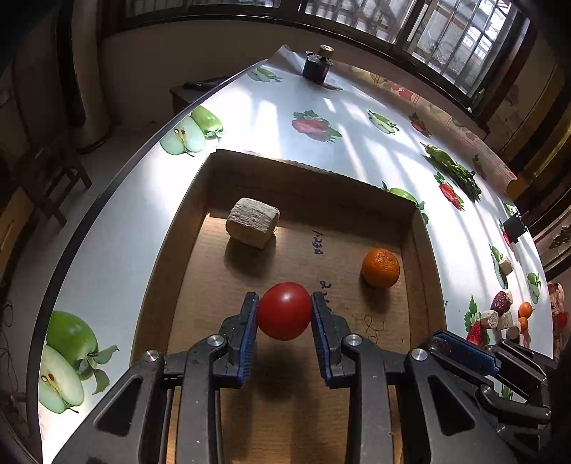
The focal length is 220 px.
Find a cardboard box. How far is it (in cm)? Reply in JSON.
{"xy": [284, 416], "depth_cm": 10.9}
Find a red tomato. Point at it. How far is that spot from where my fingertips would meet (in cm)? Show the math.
Where the fingertips would meet: at (284, 297), depth ≈ 13.1 cm
Red tomato: at (284, 308), depth ≈ 10.1 cm
Forward = object depth − fingertip depth = 10.1 − 13.1 = -3.0 cm
Right of the fingertips ≈ 0.0 cm
Down from the fingertips ≈ -0.3 cm
Total distance = √(forward² + right² + down²) = √((-3.0)² + 0.0² + (-0.3)²) = 3.0 cm
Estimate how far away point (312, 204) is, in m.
0.195
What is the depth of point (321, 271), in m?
0.168
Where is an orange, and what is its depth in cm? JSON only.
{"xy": [379, 268], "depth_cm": 15.5}
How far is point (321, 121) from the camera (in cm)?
29.8
